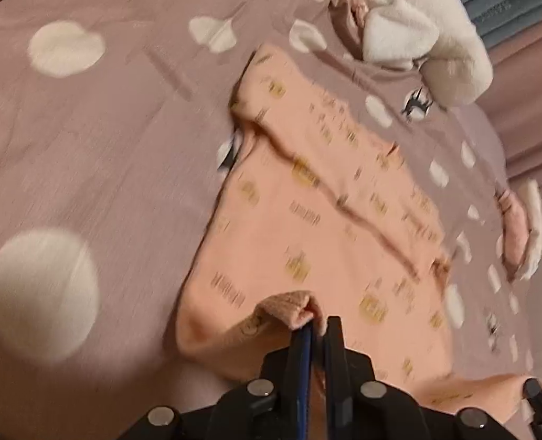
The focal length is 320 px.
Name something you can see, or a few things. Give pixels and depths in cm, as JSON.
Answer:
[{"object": "white fleece garment", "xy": [416, 22], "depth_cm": 50.8}, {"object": "mauve polka-dot bedspread", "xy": [59, 153], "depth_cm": 16.0}, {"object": "small peach shirt", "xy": [321, 215], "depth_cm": 28.4}]

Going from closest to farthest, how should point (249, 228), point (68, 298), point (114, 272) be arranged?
1. point (68, 298)
2. point (114, 272)
3. point (249, 228)

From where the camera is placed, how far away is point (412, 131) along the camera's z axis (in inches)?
23.05

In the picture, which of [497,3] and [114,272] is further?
[497,3]

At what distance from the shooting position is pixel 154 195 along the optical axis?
19.3 centimetres

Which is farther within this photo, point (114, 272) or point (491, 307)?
point (491, 307)

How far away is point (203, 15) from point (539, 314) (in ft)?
4.960

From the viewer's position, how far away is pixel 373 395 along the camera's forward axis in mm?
70

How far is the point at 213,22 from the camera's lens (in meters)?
0.313

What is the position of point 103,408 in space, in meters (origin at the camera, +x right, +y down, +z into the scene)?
(-0.087, 0.088, 0.122)

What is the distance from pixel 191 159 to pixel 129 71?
0.301ft

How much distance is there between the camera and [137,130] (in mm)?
203

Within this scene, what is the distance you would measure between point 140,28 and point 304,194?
0.727 ft

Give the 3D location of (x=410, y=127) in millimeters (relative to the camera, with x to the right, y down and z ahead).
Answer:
(276, -195, 592)

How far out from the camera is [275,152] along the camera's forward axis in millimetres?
274

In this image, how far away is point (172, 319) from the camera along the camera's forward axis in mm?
168

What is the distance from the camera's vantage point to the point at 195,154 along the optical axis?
0.228 meters

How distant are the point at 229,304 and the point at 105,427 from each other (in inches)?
4.05
